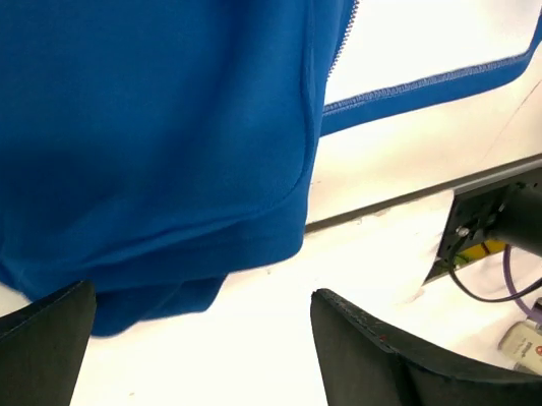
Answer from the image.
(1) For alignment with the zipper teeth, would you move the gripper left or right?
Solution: right
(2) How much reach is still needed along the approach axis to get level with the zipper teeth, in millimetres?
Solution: roughly 175 mm
